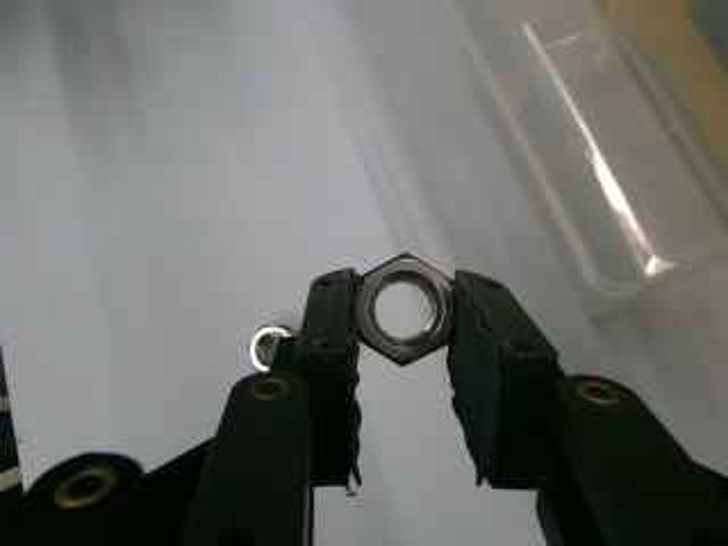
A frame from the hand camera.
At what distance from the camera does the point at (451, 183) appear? 22.9 cm.
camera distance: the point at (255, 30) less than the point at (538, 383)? No.
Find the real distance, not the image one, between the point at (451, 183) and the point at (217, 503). 19.9 cm.
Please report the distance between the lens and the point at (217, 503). 4.9 cm.
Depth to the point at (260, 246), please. 23.5 cm.
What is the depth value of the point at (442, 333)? 9.2 cm.
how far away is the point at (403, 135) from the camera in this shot 23.8 cm.
